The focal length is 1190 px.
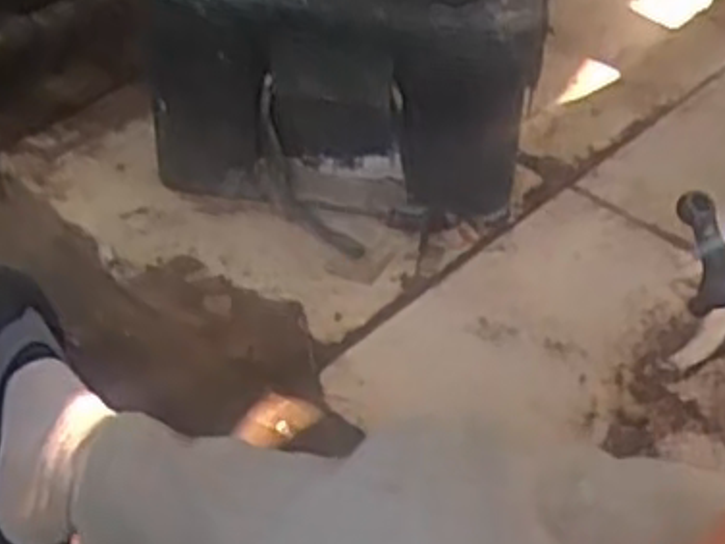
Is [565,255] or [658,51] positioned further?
[658,51]

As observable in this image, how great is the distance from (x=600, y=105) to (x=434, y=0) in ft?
1.12

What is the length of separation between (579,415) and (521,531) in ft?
1.60

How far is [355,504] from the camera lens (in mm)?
668

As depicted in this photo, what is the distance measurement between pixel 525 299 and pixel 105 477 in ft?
1.58

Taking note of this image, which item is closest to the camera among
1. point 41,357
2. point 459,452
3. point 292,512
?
point 459,452

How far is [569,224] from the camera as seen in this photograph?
1.22m

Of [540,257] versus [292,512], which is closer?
[292,512]

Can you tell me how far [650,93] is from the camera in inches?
54.69

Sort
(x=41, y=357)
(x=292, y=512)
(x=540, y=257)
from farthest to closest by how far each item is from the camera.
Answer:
(x=540, y=257) > (x=41, y=357) > (x=292, y=512)

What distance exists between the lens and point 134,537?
2.543 feet

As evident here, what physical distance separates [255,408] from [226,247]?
211 millimetres

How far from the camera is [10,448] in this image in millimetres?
847

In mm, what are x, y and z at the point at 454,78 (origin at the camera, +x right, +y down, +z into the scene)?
(84, -174, 1106)

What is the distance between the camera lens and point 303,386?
1.04 m

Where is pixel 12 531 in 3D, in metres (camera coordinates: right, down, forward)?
(-0.242, 0.180, 0.824)

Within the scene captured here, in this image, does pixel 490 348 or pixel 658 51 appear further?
pixel 658 51

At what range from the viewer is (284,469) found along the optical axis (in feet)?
2.37

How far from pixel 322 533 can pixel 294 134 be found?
0.57m

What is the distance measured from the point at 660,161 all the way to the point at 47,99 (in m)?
0.65

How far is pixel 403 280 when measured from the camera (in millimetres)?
1154

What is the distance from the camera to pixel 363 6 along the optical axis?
1.08m

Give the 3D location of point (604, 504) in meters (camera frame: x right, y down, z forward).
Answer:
(0.113, 0.108, 0.544)
